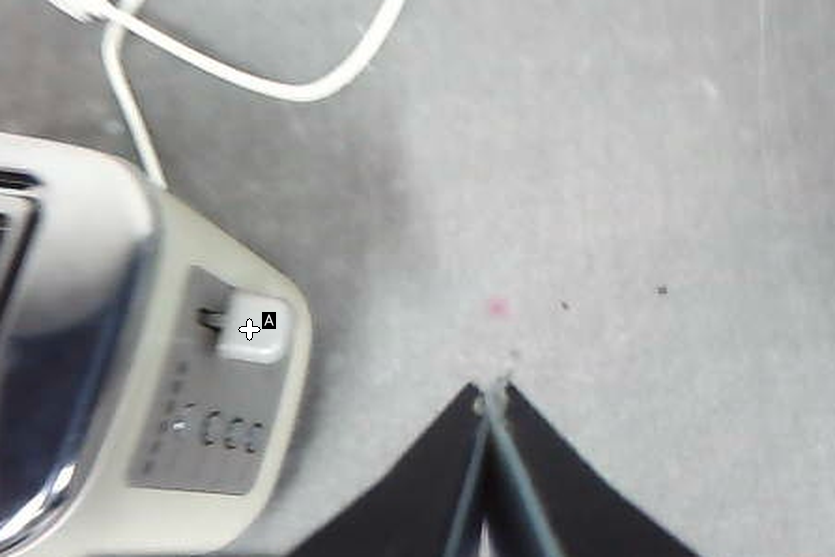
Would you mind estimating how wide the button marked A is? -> About 2.8 cm.
